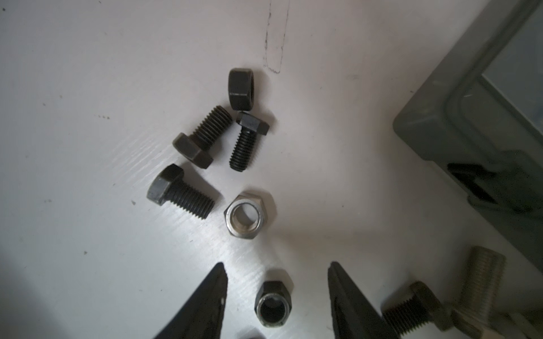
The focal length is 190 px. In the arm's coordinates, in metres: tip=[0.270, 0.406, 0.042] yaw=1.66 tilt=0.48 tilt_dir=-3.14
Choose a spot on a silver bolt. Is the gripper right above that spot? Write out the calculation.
Silver bolt: at (481, 282)
Where the gripper would land: (272, 248)
Offset right in the picture: about 0.132 m
Offset up in the picture: about -0.016 m
Picture right, in the arm's axes = (cos(yaw), sin(yaw)) = (cos(1.66), sin(1.66)) = (-0.089, 0.996)
Picture up, in the arm's axes = (-sin(yaw), cos(yaw)) = (-0.996, -0.089)
Move = offset right * picture right + offset up * picture up = 0.132 * (-0.089, 0.996) + (-0.016) * (-0.996, -0.089) = (0.004, 0.133) m
New position = tip + move = (0.270, 0.406) + (0.004, 0.133) = (0.274, 0.539) m
Length of the move = sqrt(0.004^2 + 0.133^2) = 0.133 m
Lined up (within 0.02 m)? 0.133 >= 0.02, so no
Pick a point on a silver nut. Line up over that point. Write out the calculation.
Silver nut: at (245, 214)
Where the gripper would land: (272, 248)
Offset right in the picture: about -0.018 m
Offset up in the picture: about 0.022 m
Picture right, in the arm's axes = (cos(yaw), sin(yaw)) = (cos(1.66), sin(1.66)) = (-0.089, 0.996)
Picture up, in the arm's axes = (-sin(yaw), cos(yaw)) = (-0.996, -0.089)
Move = offset right * picture right + offset up * picture up = -0.018 * (-0.089, 0.996) + 0.022 * (-0.996, -0.089) = (-0.020, -0.020) m
New position = tip + move = (0.270, 0.406) + (-0.020, -0.020) = (0.250, 0.386) m
Length of the move = sqrt((-0.020)^2 + (-0.020)^2) = 0.028 m
Lined up to begin with (within 0.02 m)? 0.028 >= 0.02, so no
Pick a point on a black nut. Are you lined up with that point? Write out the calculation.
Black nut: at (273, 303)
Where the gripper would land: (272, 248)
Offset right in the picture: about 0.000 m
Offset up in the picture: about -0.029 m
Picture right, in the arm's axes = (cos(yaw), sin(yaw)) = (cos(1.66), sin(1.66)) = (-0.089, 0.996)
Picture up, in the arm's axes = (-sin(yaw), cos(yaw)) = (-0.996, -0.089)
Move = offset right * picture right + offset up * picture up = 0.000 * (-0.089, 0.996) + (-0.029) * (-0.996, -0.089) = (0.029, 0.003) m
New position = tip + move = (0.270, 0.406) + (0.029, 0.003) = (0.299, 0.409) m
Length of the move = sqrt(0.029^2 + 0.003^2) = 0.029 m
Lined up (within 0.02 m)? 0.029 >= 0.02, so no
